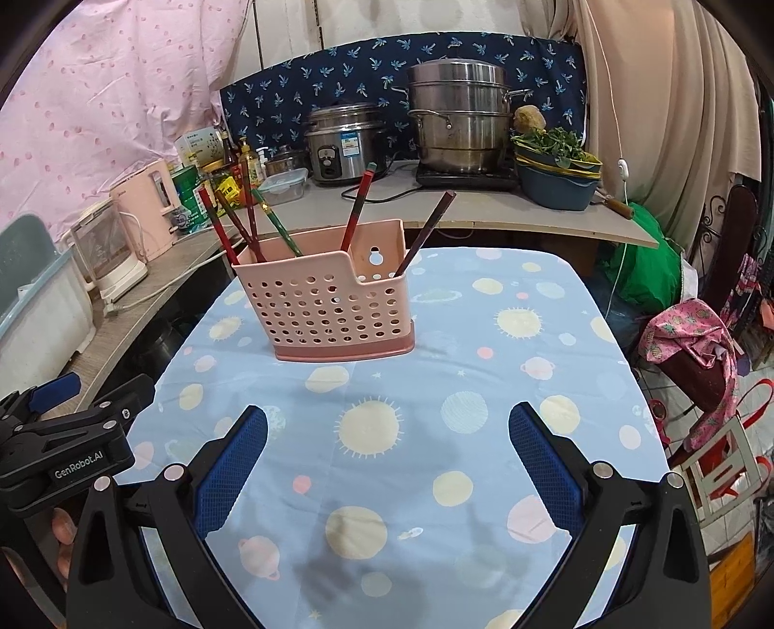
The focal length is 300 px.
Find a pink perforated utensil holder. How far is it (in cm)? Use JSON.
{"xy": [329, 304], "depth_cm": 31.3}
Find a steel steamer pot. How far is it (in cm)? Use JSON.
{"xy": [458, 99], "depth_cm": 56.4}
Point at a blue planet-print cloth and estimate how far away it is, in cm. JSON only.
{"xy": [388, 505], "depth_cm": 22.8}
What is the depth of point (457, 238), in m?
0.627
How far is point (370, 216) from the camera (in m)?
0.636
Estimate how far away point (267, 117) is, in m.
0.951
